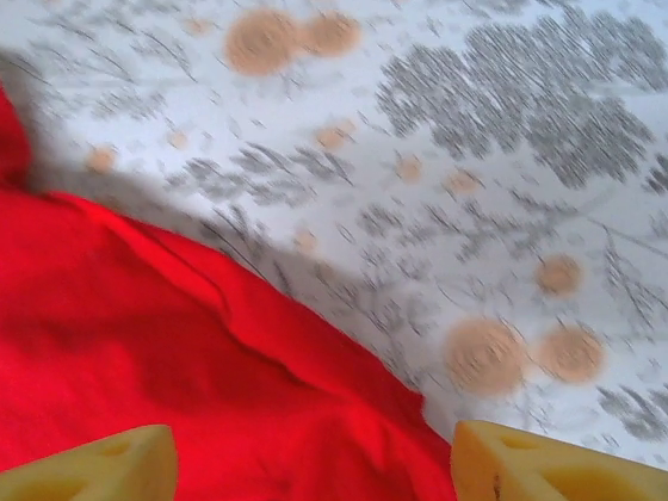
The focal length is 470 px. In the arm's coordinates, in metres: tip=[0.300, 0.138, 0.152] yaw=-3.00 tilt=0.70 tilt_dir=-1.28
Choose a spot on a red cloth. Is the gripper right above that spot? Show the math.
Red cloth: at (81, 323)
Where the gripper would land: (343, 414)
Gap right in the image ≈ -0.111 m
Gap up in the image ≈ 0.039 m
Image right, in the arm's axes = (cos(yaw), sin(yaw)) = (cos(-3.00), sin(-3.00)) = (-0.990, -0.141)
Image up, in the arm's axes = (-sin(yaw), cos(yaw)) = (0.141, -0.990)
Move = gap right × image right + gap up × image up = -0.111 × (-0.990, -0.141) + 0.039 × (0.141, -0.990) = (0.115, -0.023) m
Target = tip + move = (0.300, 0.138) + (0.115, -0.023) = (0.415, 0.115) m
Length of the move = √(0.115² + (-0.023)²) = 0.117 m
Lined up (within 0.02 m)? 0.117 ≥ 0.02, so no
